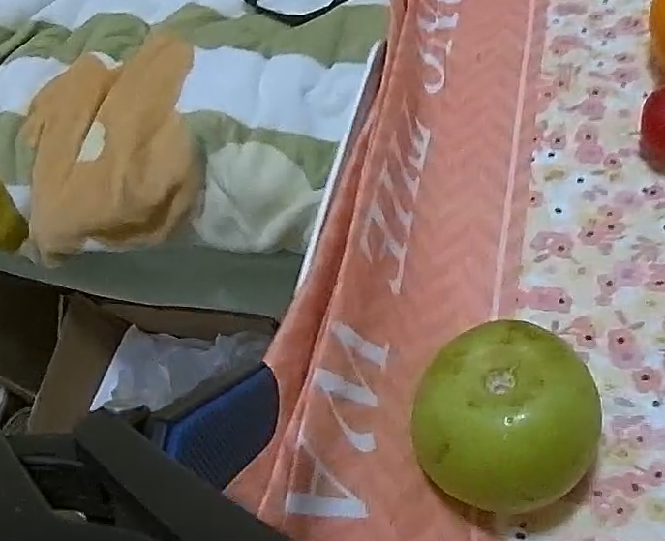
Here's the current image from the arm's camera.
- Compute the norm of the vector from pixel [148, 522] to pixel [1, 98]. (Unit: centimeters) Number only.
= 75.3
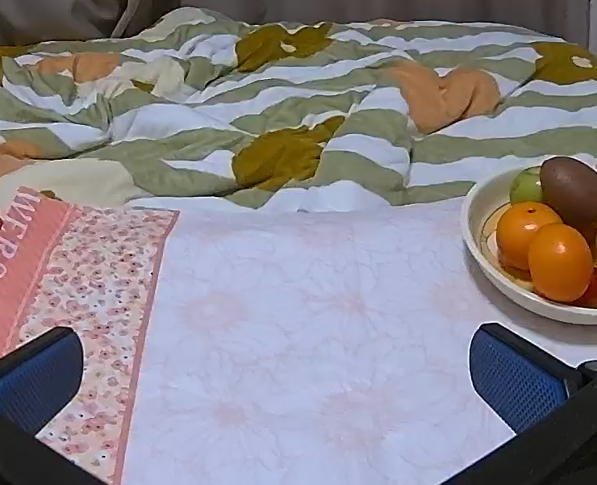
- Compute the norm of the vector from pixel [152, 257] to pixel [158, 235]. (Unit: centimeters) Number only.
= 4.1
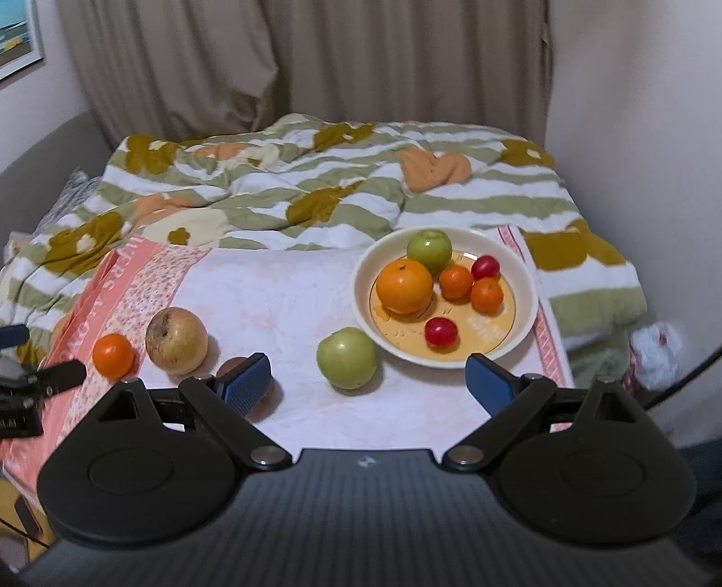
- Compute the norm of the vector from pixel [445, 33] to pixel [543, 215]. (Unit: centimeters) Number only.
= 88.1
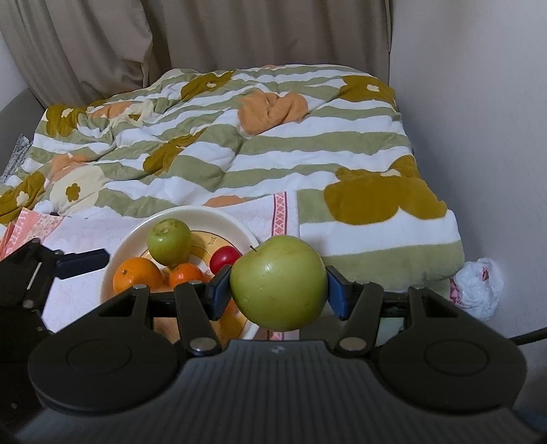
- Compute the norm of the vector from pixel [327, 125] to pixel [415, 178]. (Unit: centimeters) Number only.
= 34.0
